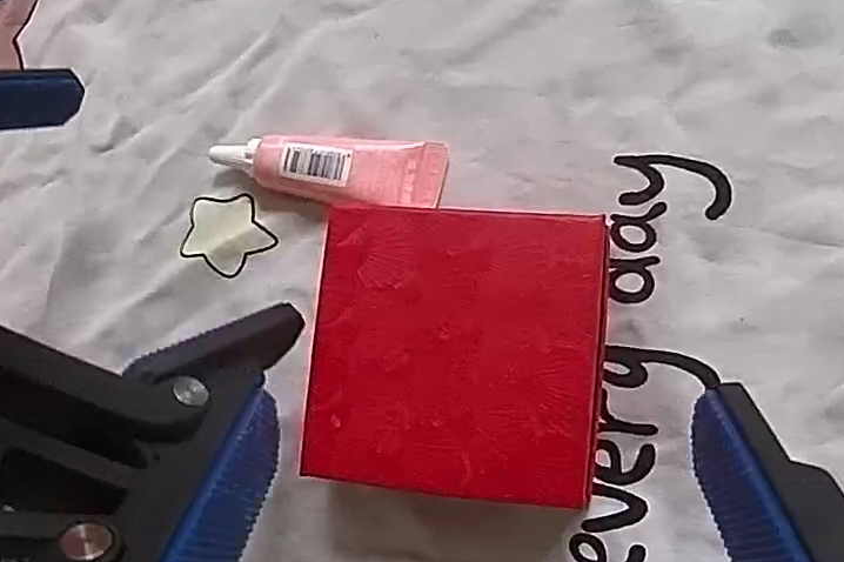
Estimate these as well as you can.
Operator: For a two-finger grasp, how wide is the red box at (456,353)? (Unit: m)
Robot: It measures about 0.068 m.
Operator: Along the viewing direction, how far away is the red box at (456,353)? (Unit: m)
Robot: That's 0.161 m.
